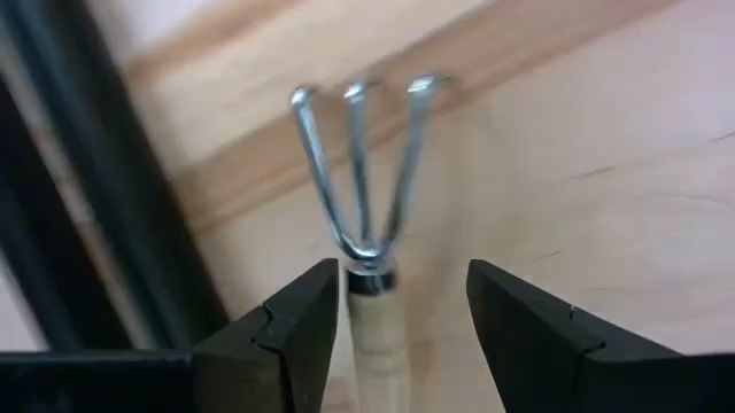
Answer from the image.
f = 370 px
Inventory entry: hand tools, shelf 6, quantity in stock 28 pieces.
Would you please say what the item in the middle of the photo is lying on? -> The small three-pronged rake is lying on a light wooden surface.
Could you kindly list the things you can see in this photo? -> I can see a small three-pronged metal rake with a pale handle, a wooden surface, two dark bar-like shapes on the left and two black gripper fingers.
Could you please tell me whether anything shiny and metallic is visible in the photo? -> Yes, there is something shiny and metallic in view.
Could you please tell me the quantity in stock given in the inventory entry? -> The quantity in stock is 28 pieces.
Which direction and how far sideways to align the fingertips with the little rake at [365, 230]? Give it in centimeters. -> Left by 1.2 cm.
